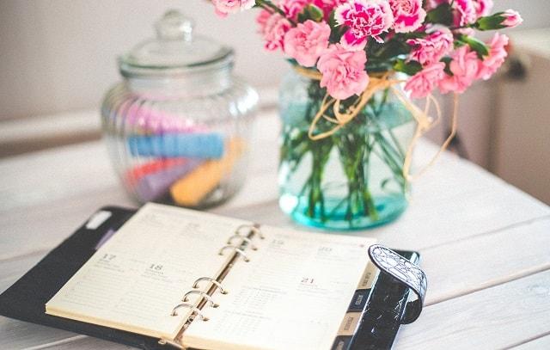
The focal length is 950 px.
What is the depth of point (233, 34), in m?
1.114
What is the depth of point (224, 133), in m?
0.883
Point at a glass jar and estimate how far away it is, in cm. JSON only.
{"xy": [179, 119], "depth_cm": 87.0}
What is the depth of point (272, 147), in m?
1.031
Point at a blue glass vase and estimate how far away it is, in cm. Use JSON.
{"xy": [342, 160], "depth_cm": 79.4}
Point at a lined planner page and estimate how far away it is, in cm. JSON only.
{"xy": [145, 271], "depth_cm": 73.9}
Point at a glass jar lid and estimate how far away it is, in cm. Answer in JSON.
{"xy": [174, 51], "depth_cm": 86.7}
